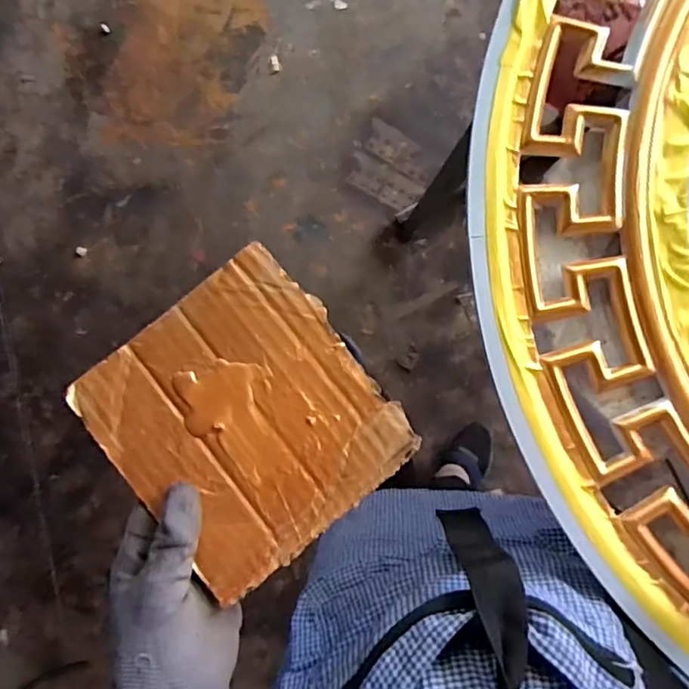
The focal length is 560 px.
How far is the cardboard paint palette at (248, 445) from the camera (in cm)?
33.3
